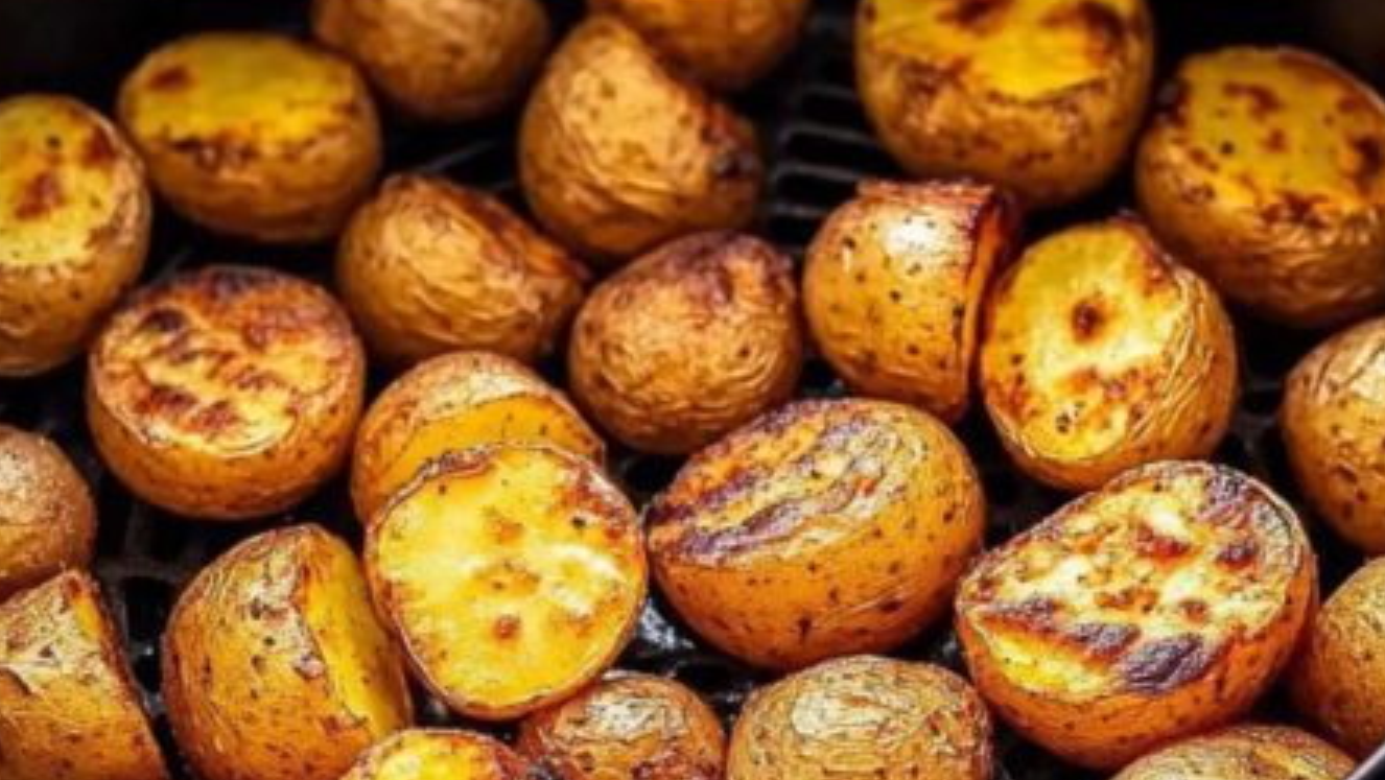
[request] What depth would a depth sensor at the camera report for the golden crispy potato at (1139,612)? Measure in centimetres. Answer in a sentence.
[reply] The golden crispy potato at (1139,612) sits 72.9 centimeters from the camera.
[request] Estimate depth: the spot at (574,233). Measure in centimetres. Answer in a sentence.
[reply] The range from the camera to the spot at (574,233) is 80.0 centimeters.
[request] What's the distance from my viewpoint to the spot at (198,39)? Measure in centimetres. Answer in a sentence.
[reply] The distance from the camera to the spot at (198,39) is 81.1 centimeters.
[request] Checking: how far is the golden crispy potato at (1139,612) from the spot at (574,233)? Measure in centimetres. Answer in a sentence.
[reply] The straight-line distance between the golden crispy potato at (1139,612) and the spot at (574,233) is 11.5 centimeters.
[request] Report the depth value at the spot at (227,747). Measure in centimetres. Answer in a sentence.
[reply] The range from the camera to the spot at (227,747) is 73.8 centimeters.
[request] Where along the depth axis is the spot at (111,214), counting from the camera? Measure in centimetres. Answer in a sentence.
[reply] The depth of the spot at (111,214) is 78.1 centimeters.
